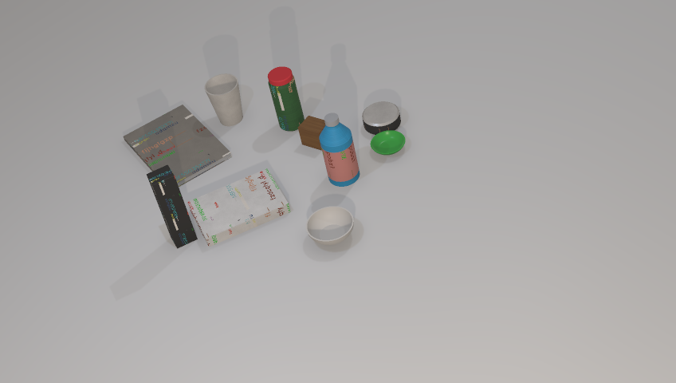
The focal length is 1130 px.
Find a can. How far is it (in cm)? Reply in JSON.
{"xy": [381, 117], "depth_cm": 252.1}
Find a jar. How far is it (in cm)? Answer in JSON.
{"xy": [285, 98], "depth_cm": 252.0}
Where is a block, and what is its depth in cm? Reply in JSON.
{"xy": [311, 132], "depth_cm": 250.2}
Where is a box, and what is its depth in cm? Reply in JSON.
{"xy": [172, 206], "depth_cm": 230.5}
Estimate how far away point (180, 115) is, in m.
2.684
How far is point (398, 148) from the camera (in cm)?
248.0
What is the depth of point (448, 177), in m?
2.398
